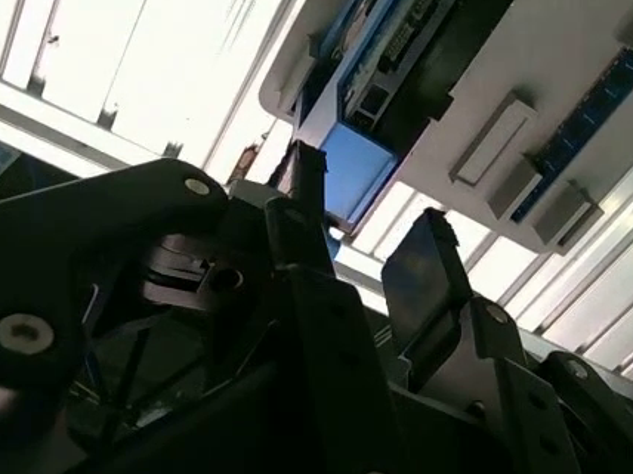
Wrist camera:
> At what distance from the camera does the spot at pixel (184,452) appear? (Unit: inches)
about 2.7 in
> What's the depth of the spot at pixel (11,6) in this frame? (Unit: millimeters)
about 301 mm
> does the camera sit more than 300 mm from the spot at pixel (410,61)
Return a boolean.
false
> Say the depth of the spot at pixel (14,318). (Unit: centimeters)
about 7.0 cm
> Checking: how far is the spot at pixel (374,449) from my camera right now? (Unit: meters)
about 0.070 m
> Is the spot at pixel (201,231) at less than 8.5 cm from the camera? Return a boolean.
false
